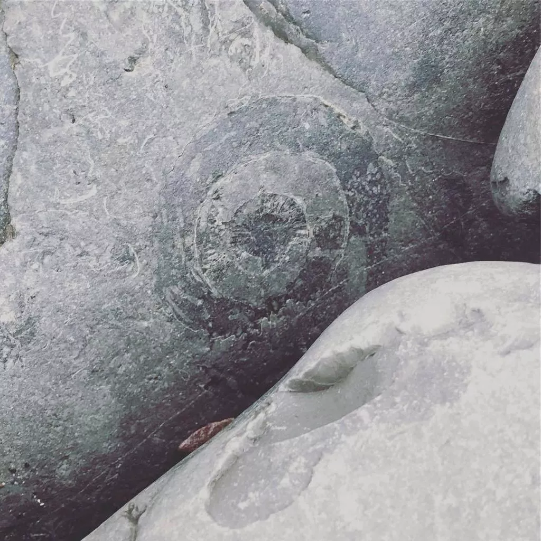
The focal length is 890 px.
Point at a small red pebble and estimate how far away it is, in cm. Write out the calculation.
Position in the image: (203, 435)
Edge pixels: (178, 450), (233, 417)
Size in pixels = √((233 - 178)² + (450 - 417)²) = 64 px
Real size ≈ 4.0 cm
Depth = focal length · real size / size in pixels = 890 · 4.0 / 64 = 55.6 cm
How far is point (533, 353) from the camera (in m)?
0.46
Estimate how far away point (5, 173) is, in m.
0.49
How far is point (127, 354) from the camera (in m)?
0.53
